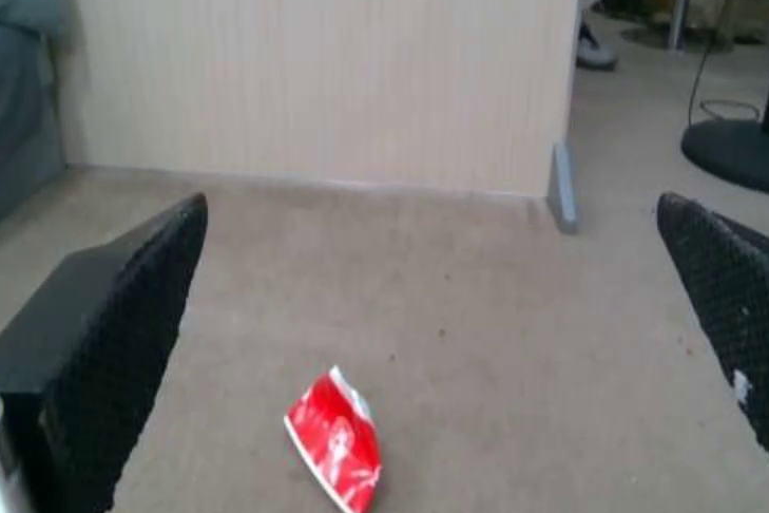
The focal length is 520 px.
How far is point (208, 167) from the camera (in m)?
1.306
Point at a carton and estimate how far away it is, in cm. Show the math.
Pixel: (334, 447)
Opposite edges: (305, 392), (376, 488)
Apparent size = √((376 - 305)² + (488 - 392)²) = 119 px
Real size ≈ 13.4 cm
Depth = focal length × real size / apparent size = 520 × 13.4 / 119 = 58.6 cm
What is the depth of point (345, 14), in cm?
113.2
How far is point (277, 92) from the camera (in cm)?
121.3
